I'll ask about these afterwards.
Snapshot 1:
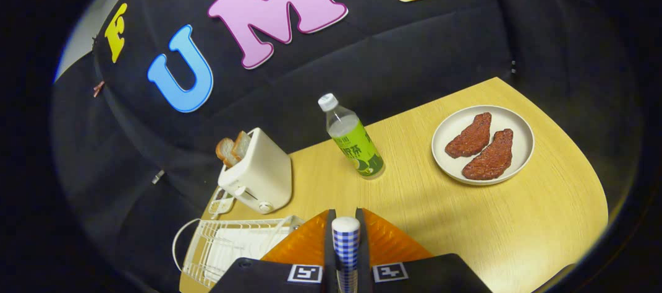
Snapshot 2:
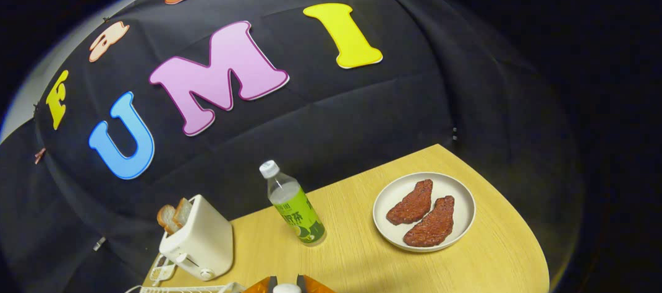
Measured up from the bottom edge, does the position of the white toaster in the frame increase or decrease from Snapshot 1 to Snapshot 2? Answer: Decrease
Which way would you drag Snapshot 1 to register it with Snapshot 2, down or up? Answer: Down
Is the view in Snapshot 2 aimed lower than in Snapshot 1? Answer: No
